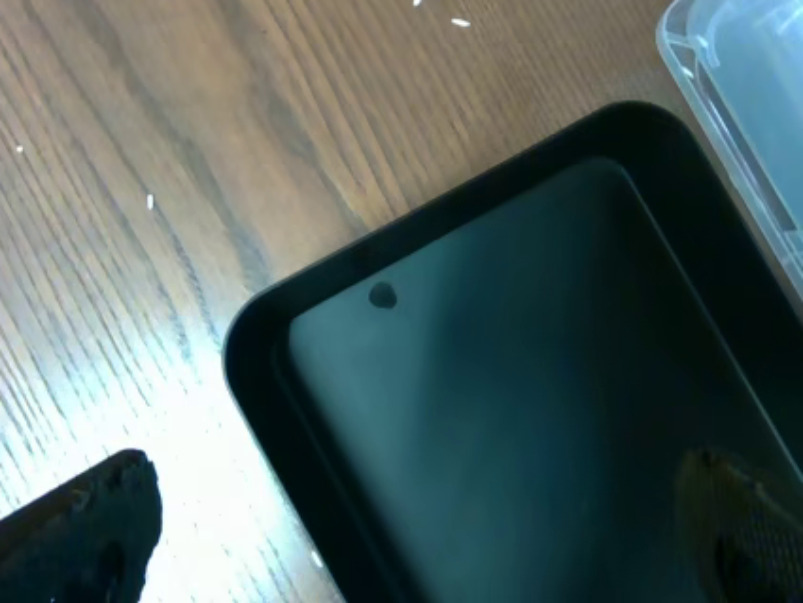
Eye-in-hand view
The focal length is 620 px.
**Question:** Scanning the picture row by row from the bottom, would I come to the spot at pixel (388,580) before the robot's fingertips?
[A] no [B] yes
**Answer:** [B]

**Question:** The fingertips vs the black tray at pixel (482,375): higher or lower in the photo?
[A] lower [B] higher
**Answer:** [A]

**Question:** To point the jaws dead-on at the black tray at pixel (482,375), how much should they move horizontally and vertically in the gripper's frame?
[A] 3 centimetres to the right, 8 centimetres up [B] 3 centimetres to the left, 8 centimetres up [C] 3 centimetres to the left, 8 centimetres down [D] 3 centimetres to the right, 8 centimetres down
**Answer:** [D]

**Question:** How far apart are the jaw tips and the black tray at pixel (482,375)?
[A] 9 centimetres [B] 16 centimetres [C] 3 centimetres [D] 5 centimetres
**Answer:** [B]

